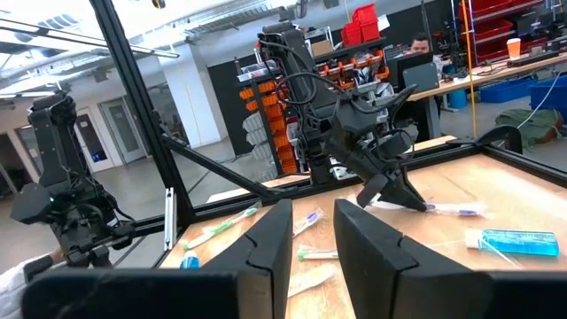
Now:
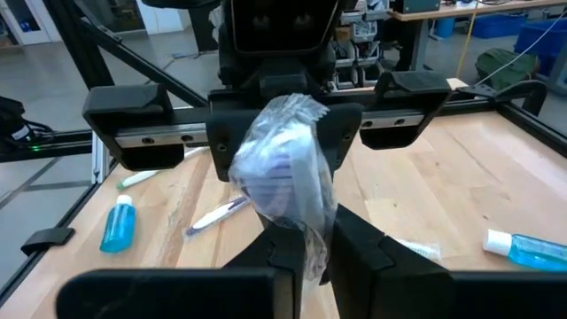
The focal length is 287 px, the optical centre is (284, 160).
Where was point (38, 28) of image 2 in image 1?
[105, 158]
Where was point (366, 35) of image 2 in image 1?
[378, 118]
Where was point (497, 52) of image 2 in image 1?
[512, 112]
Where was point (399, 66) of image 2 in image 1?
[418, 139]
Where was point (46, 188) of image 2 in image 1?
hidden
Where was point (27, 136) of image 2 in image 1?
[116, 225]
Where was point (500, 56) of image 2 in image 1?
[516, 115]
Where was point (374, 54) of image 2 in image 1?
[388, 132]
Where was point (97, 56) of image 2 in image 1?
[170, 157]
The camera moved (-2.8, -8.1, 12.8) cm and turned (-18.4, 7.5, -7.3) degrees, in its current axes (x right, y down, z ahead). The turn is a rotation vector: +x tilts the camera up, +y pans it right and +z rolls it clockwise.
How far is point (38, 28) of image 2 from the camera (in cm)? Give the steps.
Match in image 1: (105, 158)
Lens distortion: small
Without the rotation = (105, 158) rotated by (18.4, -7.5, 7.3) degrees = (40, 27)
Shift in x = 40 − 38 = 2 px, too small to triangulate
Depth ≈ 409.0 cm
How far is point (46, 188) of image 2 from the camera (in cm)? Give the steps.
Match in image 1: hidden, so can't triangulate
Depth ≈ 197.5 cm
